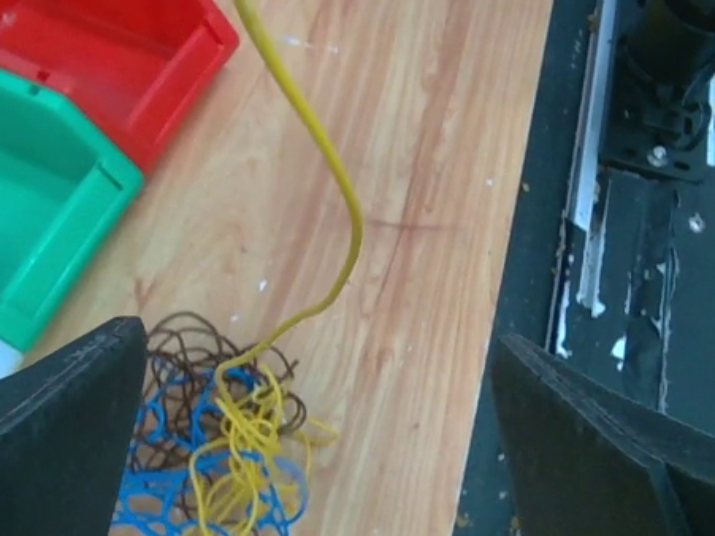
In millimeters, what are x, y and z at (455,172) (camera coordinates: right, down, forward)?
(64, -63, 455)

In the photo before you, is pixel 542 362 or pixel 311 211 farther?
pixel 311 211

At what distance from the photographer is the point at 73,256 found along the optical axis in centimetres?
36.4

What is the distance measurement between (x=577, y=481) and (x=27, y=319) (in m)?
0.32

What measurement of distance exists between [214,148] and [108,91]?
0.09 metres

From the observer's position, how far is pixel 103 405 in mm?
119

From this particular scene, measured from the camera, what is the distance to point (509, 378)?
136 mm

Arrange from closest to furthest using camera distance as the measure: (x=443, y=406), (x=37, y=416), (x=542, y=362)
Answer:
1. (x=37, y=416)
2. (x=542, y=362)
3. (x=443, y=406)

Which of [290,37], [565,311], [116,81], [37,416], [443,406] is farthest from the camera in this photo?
[290,37]

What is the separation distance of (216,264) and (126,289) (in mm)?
55

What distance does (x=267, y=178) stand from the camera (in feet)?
1.43

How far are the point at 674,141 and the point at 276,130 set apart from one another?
26.9cm

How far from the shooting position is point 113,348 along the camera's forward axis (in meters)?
0.12

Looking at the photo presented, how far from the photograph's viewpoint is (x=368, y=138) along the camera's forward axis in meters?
0.46

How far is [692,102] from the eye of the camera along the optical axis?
48.4 centimetres

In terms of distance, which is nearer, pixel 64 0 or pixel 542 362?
pixel 542 362

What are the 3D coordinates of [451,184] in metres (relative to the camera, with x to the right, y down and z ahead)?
(0.060, -0.054, 0.451)

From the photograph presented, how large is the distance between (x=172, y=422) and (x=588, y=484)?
0.30 meters

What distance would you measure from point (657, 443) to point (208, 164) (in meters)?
0.38

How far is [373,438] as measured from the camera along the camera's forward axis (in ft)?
1.23

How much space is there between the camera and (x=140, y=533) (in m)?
0.34

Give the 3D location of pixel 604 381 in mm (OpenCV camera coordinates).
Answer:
(142, 65, 404)

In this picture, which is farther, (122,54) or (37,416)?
(122,54)
